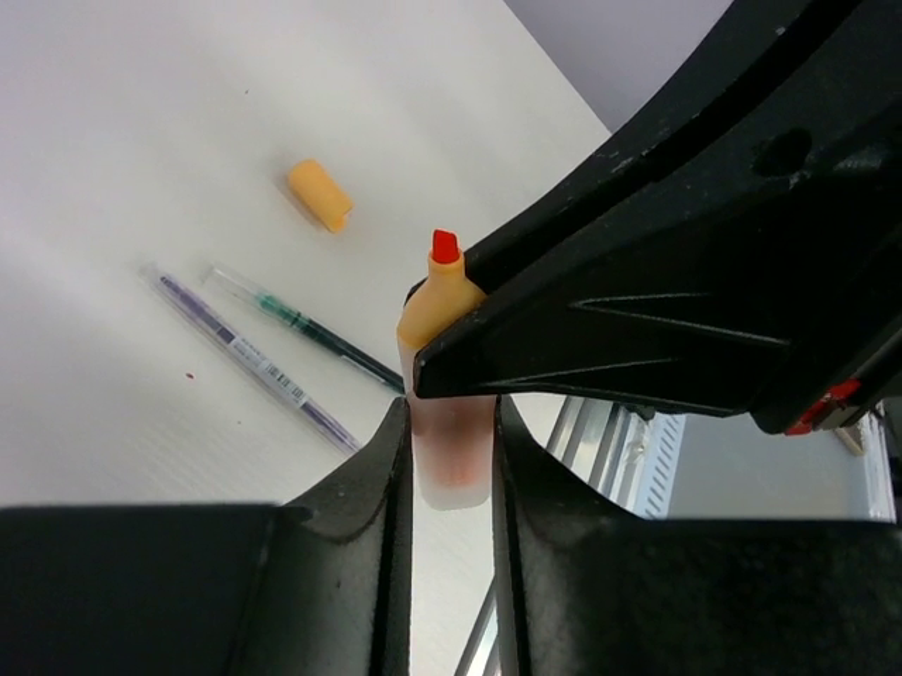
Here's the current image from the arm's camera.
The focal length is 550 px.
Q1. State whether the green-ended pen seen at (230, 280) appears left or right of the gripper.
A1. Hmm, left.

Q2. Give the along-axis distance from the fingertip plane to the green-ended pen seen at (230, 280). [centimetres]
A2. Close to 13 cm.

